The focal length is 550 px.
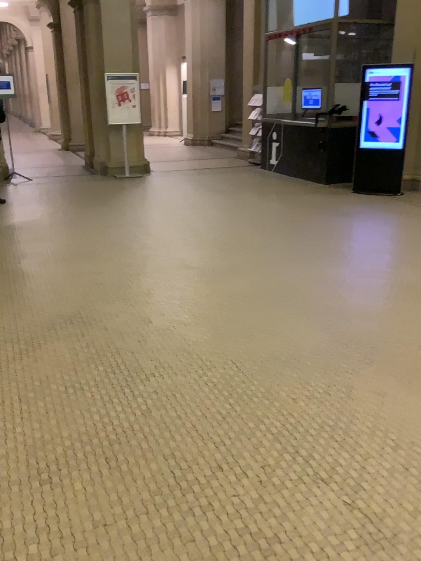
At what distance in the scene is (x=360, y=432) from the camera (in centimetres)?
253

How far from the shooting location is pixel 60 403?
2.78m

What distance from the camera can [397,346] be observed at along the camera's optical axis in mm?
3406

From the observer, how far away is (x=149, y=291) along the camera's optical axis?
14.4 ft

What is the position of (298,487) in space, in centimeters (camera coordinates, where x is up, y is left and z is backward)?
(-82, -35, -218)

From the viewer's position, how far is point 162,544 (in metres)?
1.90

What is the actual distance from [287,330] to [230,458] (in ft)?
4.69

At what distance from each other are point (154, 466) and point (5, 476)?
608 millimetres

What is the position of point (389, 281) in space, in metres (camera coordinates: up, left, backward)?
(0.00, -1.48, -4.58)

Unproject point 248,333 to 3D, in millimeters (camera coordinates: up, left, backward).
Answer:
(-345, -249, -3617)

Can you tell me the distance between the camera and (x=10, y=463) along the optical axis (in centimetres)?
233

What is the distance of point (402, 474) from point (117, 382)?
150cm

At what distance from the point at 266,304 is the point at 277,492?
6.77ft

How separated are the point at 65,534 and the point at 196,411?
3.04ft

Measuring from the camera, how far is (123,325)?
12.3ft

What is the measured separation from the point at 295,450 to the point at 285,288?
2144 mm

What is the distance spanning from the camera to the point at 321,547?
189 centimetres

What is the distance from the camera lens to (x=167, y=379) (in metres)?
3.01
